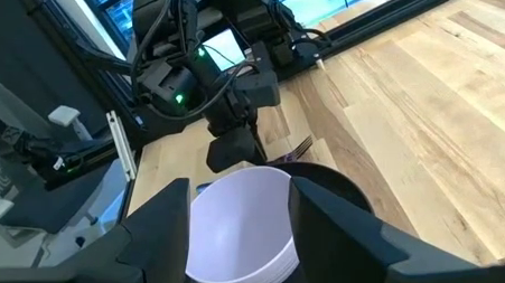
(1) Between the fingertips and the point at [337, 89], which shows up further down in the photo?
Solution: the fingertips
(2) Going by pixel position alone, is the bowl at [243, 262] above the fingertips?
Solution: no
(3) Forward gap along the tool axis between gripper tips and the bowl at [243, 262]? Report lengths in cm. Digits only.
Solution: 23.6
